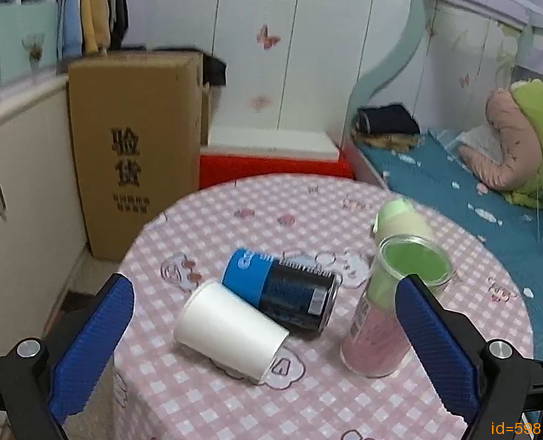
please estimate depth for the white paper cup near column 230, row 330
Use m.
0.28 metres

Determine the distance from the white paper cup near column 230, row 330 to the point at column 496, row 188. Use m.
1.56 metres

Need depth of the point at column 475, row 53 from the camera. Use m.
1.65 metres

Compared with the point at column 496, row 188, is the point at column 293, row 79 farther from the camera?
Yes

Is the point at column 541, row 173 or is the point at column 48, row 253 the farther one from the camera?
The point at column 541, row 173

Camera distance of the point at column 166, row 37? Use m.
1.51 metres

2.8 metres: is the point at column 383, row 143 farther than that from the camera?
No

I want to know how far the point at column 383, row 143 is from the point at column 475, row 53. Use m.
0.93 metres

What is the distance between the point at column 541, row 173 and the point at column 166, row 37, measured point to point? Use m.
1.96 metres

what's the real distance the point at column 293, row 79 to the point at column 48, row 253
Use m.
1.44 metres

